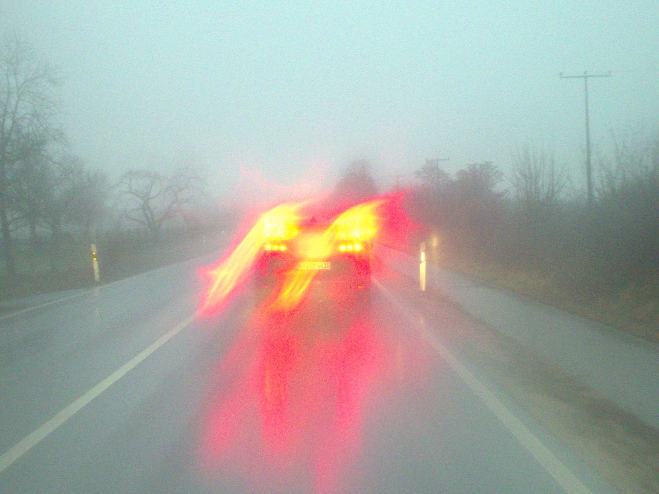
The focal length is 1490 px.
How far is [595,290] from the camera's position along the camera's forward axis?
32.6m

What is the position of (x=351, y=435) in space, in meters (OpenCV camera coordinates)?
(0.31, 2.67, 21.32)

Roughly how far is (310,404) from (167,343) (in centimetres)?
388

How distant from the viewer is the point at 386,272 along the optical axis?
21.4 metres

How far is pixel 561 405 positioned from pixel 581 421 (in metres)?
0.86

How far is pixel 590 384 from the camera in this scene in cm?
1549

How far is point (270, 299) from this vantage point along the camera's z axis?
2137 cm

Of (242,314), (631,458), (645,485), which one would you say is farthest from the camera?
(242,314)

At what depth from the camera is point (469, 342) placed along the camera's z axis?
1982 cm

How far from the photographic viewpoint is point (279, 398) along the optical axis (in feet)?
69.7

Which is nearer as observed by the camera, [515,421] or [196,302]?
[515,421]

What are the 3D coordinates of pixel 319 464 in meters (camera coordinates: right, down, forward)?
(-0.13, 3.07, 21.20)

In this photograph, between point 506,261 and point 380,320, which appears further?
point 506,261

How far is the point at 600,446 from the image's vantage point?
34.4 ft

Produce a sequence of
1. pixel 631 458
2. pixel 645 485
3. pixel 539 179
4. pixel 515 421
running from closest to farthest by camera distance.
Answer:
1. pixel 645 485
2. pixel 631 458
3. pixel 515 421
4. pixel 539 179

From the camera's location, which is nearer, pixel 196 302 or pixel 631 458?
pixel 631 458

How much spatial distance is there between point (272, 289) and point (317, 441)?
2.25 metres

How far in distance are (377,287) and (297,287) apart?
1.14 meters

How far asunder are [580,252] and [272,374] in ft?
69.9

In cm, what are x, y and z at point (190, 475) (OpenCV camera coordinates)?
(-83, 136, 892)

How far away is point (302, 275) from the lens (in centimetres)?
2125

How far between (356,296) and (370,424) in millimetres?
1835

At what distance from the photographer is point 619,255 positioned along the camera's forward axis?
31447mm
